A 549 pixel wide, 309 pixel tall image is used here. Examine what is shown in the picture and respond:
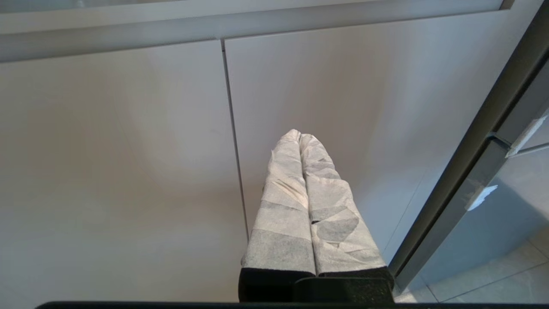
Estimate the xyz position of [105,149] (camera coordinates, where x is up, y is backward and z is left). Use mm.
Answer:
(11, -370, 223)

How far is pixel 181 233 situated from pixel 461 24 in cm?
58.7

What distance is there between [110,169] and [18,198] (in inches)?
4.84

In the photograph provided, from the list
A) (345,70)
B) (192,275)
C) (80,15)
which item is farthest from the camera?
(192,275)

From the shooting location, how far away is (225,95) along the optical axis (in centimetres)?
37.4

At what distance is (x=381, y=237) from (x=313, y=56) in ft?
2.23

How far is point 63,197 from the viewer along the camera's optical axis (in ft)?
1.31

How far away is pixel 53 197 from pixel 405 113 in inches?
22.85

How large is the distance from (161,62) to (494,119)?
25.82 inches

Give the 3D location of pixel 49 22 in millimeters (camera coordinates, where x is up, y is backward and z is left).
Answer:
(129, -269, 215)

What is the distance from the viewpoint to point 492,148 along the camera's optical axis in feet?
2.02

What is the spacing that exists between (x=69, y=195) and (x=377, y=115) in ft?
1.64

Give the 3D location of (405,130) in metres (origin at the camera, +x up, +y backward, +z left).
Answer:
(0.053, -0.545, -0.257)

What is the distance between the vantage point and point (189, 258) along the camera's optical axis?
60.8 cm

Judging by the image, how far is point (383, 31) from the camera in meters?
0.38

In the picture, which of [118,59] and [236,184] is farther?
[236,184]

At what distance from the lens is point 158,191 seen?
0.45 m

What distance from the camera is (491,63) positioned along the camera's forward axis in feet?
1.63

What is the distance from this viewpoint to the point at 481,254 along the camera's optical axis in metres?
1.07

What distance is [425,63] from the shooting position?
446mm

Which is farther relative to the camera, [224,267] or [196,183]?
[224,267]

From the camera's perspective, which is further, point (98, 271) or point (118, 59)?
point (98, 271)

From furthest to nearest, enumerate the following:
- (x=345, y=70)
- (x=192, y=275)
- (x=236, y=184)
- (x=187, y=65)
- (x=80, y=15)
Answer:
(x=192, y=275) → (x=236, y=184) → (x=345, y=70) → (x=187, y=65) → (x=80, y=15)
